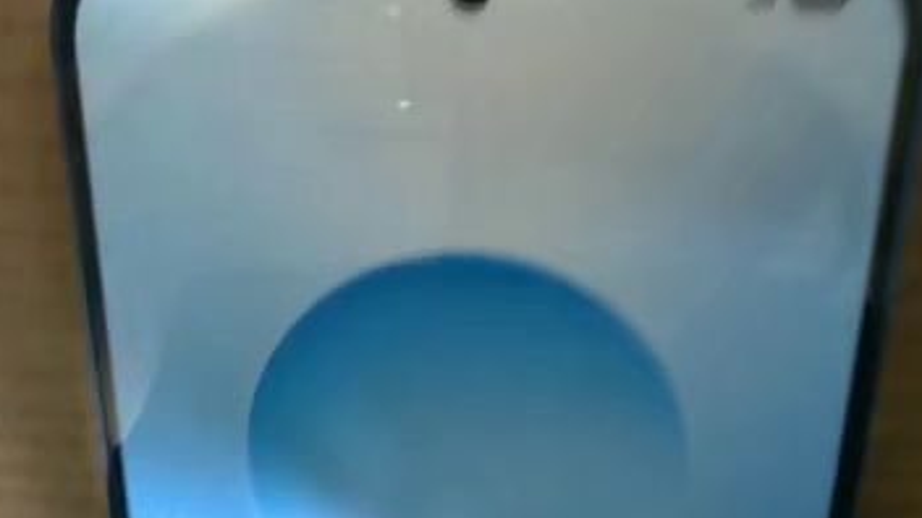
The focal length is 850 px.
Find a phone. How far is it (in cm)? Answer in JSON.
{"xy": [491, 155], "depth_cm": 7.4}
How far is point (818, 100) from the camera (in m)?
0.071
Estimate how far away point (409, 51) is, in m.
0.072
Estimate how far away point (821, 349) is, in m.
0.078
